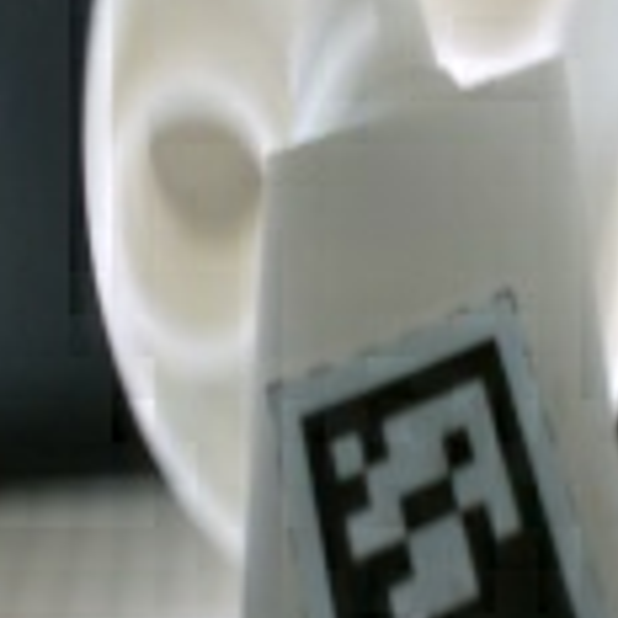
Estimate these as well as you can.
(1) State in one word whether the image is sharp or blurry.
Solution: Blurry
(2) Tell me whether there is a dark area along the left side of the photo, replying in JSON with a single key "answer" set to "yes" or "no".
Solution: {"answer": "yes"}
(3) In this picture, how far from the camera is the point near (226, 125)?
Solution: 15.9 centimeters
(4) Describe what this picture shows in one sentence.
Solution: A blurry close-up shows a pale flat piece bearing a black-and-white square-patterned marker, in front of a whitish object with a rounded edge and a round hollow, with a dark area at the left.
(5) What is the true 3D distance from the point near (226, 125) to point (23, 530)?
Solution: 7.0 centimeters
